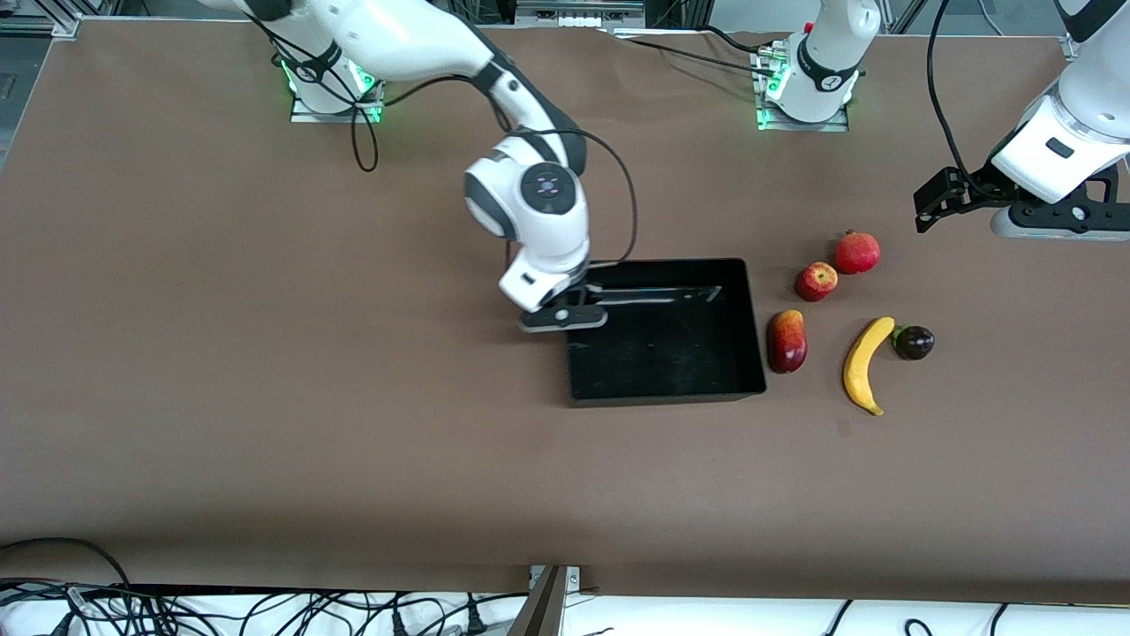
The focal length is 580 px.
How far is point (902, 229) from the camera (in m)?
1.171
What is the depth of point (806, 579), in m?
0.964
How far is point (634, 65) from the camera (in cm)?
128.0
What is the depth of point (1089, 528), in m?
0.992
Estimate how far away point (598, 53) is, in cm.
129.1
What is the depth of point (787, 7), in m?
2.231
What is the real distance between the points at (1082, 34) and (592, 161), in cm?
84.2
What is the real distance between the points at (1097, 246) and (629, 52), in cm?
104.3
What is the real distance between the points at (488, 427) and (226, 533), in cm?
47.7
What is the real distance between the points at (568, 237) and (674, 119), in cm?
70.5
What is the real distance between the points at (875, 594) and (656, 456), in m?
0.419
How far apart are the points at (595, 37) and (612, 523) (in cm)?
103.3
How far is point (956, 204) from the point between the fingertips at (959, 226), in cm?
7.5
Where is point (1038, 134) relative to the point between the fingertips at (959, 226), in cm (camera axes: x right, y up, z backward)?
-6.6, 4.8, 19.7
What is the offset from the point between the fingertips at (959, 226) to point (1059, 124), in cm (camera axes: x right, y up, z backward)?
-5.3, 5.5, 20.2
